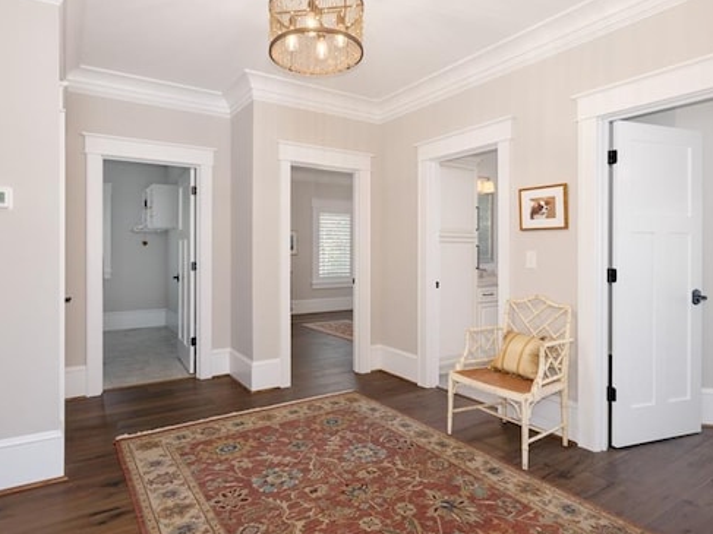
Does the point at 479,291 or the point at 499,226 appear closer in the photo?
the point at 499,226

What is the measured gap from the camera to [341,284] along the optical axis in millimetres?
9399

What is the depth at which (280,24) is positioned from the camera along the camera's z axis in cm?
212

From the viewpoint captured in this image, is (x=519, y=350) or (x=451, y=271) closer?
(x=519, y=350)

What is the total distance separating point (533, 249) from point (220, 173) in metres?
3.01

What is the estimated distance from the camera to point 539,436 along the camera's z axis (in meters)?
2.87

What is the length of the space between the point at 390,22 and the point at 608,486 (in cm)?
312

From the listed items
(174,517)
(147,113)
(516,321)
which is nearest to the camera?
(174,517)

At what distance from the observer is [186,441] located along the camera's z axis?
292 cm

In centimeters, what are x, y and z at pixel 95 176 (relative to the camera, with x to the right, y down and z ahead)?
(-234, -81, 384)

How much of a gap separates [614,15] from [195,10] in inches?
104

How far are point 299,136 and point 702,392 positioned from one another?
3862 mm

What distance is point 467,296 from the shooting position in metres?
4.72

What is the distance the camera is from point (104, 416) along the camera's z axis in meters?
3.36

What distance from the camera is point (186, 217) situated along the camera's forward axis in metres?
4.64

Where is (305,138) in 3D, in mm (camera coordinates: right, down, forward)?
(-507, -1252, 4307)

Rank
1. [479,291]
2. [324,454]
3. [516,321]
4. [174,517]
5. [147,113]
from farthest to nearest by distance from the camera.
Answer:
[479,291] > [147,113] > [516,321] > [324,454] > [174,517]

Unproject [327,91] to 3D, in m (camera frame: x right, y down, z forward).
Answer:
(-0.29, -1.70, 4.30)

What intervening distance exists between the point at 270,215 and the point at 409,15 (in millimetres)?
2011

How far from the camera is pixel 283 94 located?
13.5ft

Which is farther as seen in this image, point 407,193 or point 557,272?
point 407,193

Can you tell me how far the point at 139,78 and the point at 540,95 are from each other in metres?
3.34

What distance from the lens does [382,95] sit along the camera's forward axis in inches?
176
